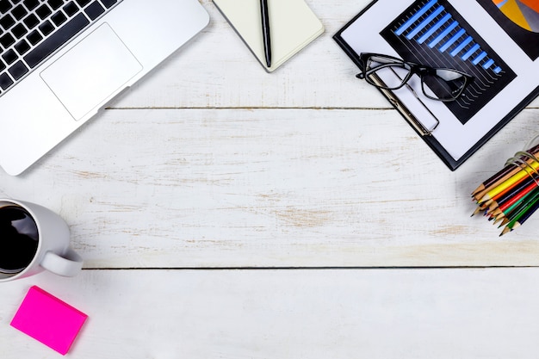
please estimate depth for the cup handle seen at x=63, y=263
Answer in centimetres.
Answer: 90.6 centimetres
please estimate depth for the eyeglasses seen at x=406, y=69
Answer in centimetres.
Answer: 98.1 centimetres
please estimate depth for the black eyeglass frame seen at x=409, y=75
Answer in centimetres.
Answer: 97.3 centimetres
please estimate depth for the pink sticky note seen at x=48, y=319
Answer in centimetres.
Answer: 98.5 centimetres
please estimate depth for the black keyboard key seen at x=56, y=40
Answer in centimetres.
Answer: 97.1 centimetres
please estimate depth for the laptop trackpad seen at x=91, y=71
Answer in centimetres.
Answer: 97.9 centimetres
